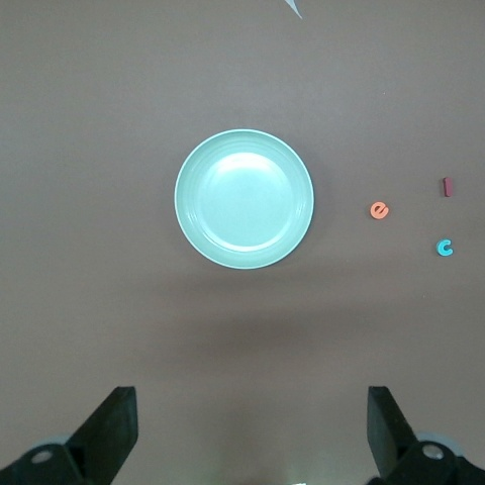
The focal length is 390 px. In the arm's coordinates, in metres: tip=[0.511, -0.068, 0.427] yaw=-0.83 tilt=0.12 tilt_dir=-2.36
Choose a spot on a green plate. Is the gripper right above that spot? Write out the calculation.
Green plate: at (245, 199)
Spot straight below the gripper: (269, 230)
Offset right in the picture ≈ -0.035 m
Offset up in the picture ≈ 0.047 m
Picture right, in the arm's axes = (cos(yaw), sin(yaw)) = (cos(-0.83), sin(-0.83)) = (0.675, -0.738)
Picture up, in the arm's axes = (-sin(yaw), cos(yaw)) = (0.738, 0.675)
Move = offset right × picture right + offset up × picture up = -0.035 × (0.675, -0.738) + 0.047 × (0.738, 0.675) = (0.011, 0.058) m
Goal = tip + move = (0.511, -0.068) + (0.011, 0.058) = (0.522, -0.010) m
Distance to move = √(0.011² + 0.058²) = 0.059 m
Lined up (within 0.02 m)? 0.059 ≥ 0.02, so no
